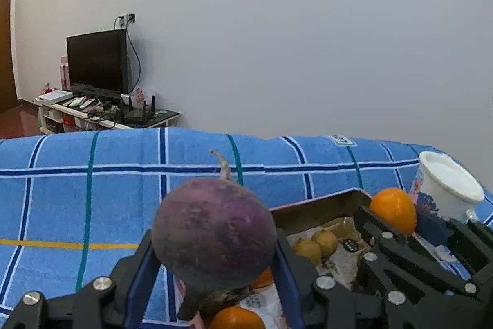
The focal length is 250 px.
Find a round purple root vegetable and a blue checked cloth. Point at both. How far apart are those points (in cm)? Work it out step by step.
Round purple root vegetable: pixel (213, 234), depth ≈ 8.1 cm
Blue checked cloth: pixel (45, 214), depth ≈ 21.3 cm
Gap across the image ≈ 17.5 cm
Depth gap = 21.3 - 8.1 = 13.2 cm
Distance = √(gap across the image² + depth gap²) = √(17.5² + 13.2²) = 21.9 cm
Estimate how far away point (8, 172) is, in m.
0.222
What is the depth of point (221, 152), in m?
0.267
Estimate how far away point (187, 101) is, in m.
1.477
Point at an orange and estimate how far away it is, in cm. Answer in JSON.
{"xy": [392, 205], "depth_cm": 13.5}
